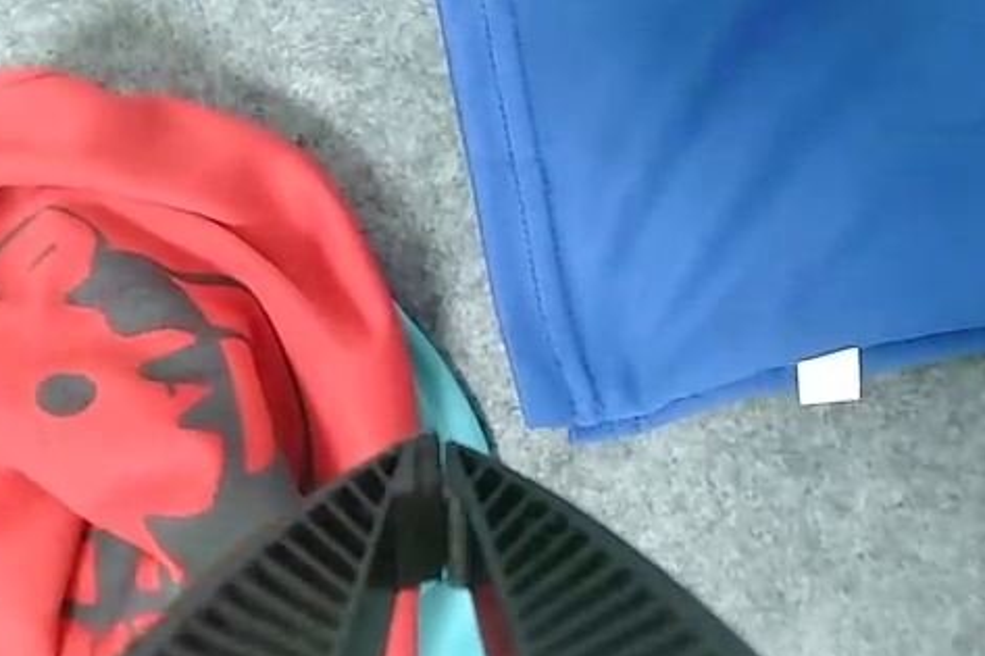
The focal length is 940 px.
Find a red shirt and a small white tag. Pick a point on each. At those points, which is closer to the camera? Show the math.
Red shirt: pixel (23, 321), depth ≈ 19.2 cm
Small white tag: pixel (827, 375), depth ≈ 23.3 cm
Depths: 19.2 < 23.3
Closer: red shirt
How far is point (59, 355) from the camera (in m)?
0.190
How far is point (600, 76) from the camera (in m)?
0.233
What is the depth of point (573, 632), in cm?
9.3
